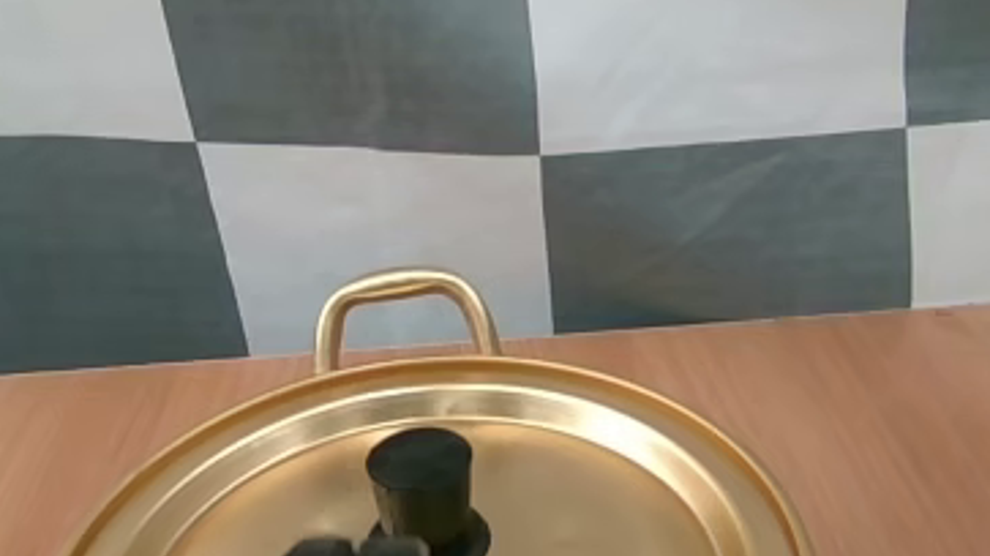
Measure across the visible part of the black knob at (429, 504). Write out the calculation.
True span ~ 2.0 cm
Edge pixels: (380, 515), (471, 495)
Span in the image = sqrt((471 - 380)**2 + (515 - 495)**2) = 93 px
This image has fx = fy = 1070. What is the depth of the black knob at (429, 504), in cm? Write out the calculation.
Distance = focal length * true span / span in the image = 1070 * 2.0 / 93 = 23.0 cm
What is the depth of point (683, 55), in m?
0.437
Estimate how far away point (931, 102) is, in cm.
44.4
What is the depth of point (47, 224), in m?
0.522
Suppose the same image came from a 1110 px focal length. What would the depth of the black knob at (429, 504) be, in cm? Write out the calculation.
Distance = focal length * true span / span in the image = 1110 * 2.0 / 93 = 23.9 cm
